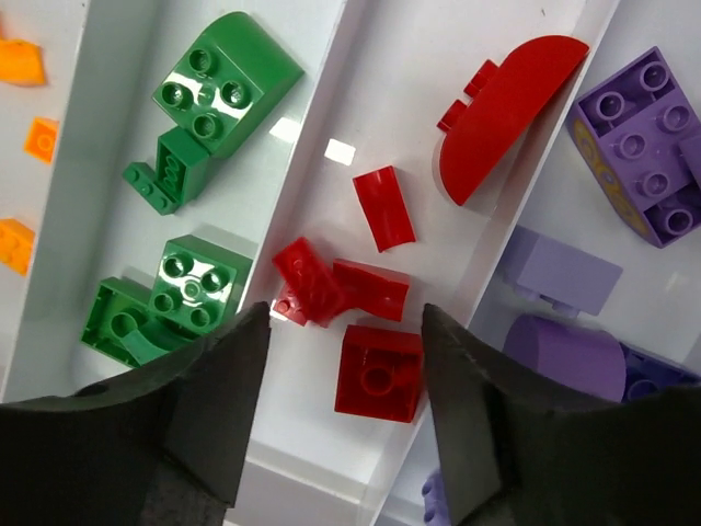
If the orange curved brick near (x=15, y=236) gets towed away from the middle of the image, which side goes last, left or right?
Right.
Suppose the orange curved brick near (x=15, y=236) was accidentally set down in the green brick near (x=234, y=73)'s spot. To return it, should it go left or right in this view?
Left.
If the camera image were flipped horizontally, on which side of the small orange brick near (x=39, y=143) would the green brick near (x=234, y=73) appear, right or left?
Left.
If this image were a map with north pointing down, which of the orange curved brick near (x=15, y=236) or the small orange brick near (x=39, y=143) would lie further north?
The orange curved brick.
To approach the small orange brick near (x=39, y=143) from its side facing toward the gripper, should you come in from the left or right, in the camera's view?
Right.
